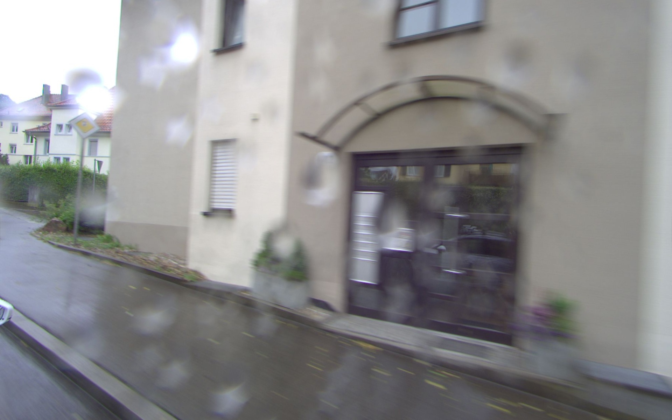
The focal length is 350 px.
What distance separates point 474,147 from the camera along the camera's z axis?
400 centimetres

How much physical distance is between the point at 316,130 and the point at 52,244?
22.0 ft

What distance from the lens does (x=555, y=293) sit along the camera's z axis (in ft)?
11.3

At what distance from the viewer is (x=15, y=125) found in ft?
150

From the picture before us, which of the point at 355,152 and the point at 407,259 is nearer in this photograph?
the point at 407,259

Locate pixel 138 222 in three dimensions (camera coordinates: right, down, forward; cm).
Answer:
(-442, 7, 768)

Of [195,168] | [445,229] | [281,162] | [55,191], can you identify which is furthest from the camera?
[55,191]

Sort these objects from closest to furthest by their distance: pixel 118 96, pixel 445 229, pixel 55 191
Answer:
pixel 445 229
pixel 118 96
pixel 55 191

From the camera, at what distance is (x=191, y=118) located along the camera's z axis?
23.1 ft

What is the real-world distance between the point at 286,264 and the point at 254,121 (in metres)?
2.34

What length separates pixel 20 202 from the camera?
761 inches

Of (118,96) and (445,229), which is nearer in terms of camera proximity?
(445,229)

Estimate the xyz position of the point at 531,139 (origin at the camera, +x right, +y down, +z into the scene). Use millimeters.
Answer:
(2087, -823, 3715)

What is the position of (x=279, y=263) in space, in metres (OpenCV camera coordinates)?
(-0.84, 0.63, 5.05)

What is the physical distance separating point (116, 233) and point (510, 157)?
27.4 ft

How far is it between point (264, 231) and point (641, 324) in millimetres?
4584

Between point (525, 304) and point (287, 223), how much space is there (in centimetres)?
323

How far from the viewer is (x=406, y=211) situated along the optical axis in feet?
22.0

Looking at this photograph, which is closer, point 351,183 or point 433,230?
point 433,230

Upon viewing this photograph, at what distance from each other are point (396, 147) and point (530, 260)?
199 centimetres

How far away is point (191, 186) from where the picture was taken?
6944mm

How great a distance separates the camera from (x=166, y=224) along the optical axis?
7.26 meters

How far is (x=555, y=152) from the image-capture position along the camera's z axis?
358 cm
